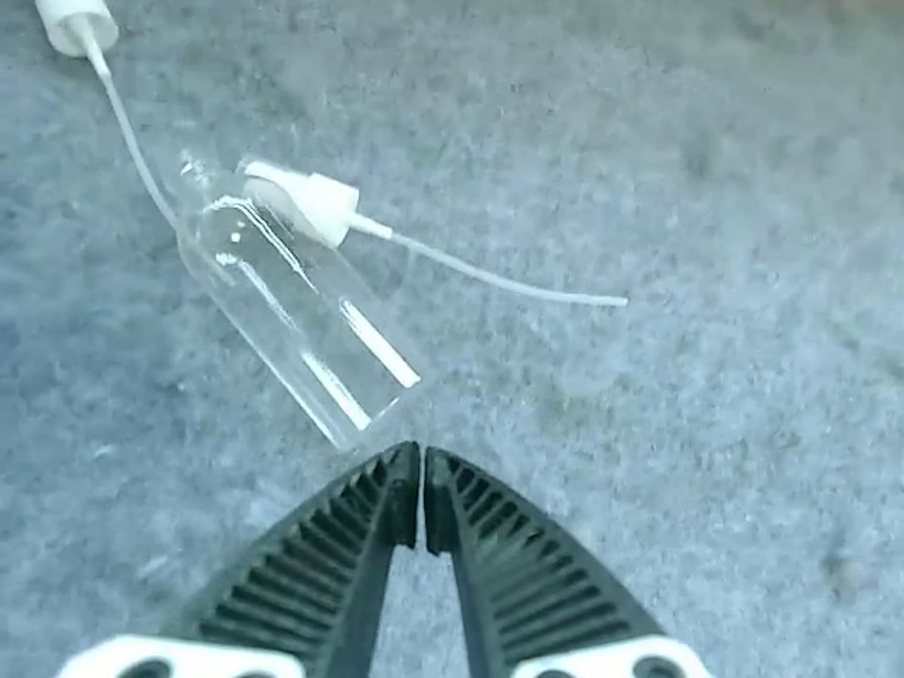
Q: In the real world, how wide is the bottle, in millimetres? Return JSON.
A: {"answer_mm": 45}
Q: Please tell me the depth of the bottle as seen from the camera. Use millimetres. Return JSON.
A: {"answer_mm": 232}
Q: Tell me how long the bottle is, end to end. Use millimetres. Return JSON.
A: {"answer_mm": 120}
